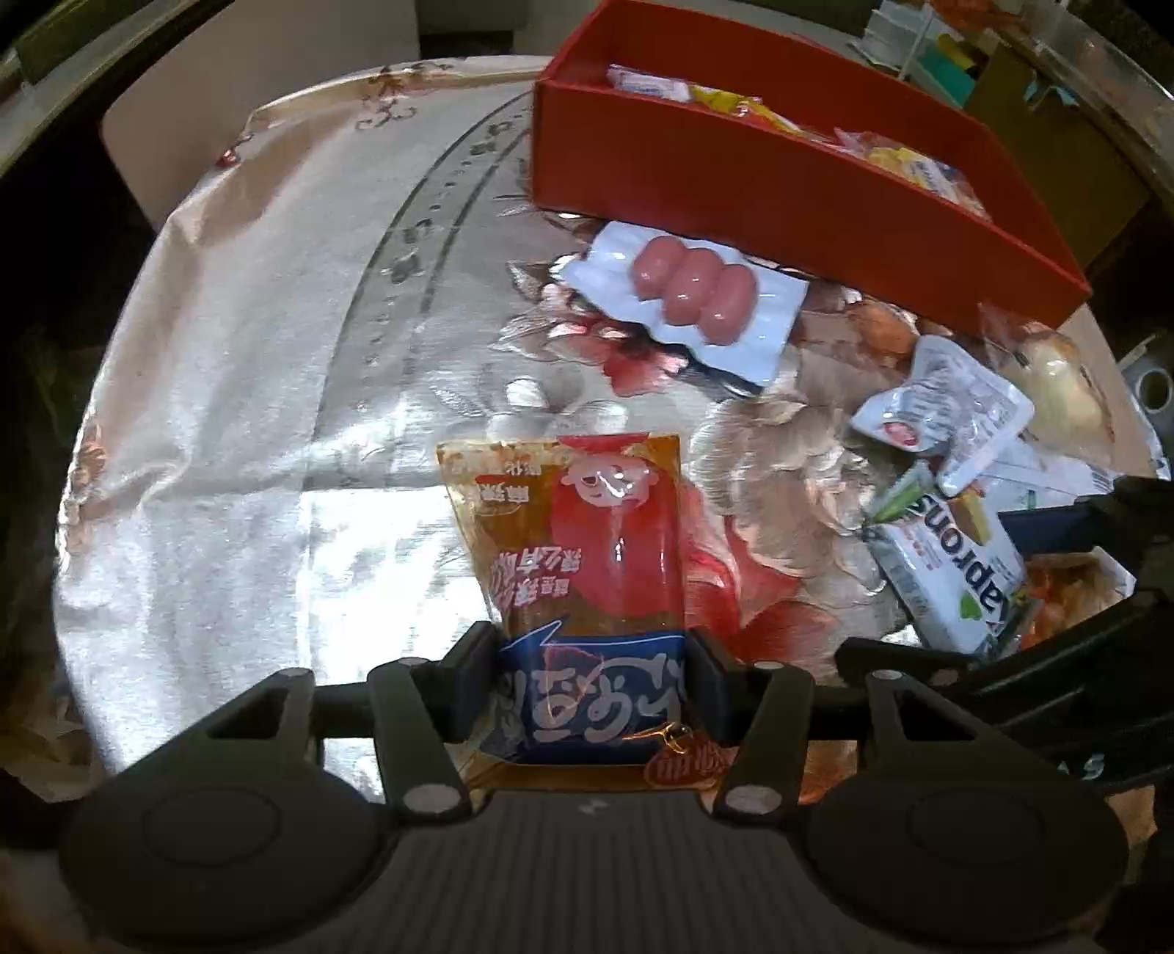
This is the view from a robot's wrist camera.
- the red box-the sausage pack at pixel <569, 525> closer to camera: the sausage pack
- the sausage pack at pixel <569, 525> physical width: 5.1 centimeters
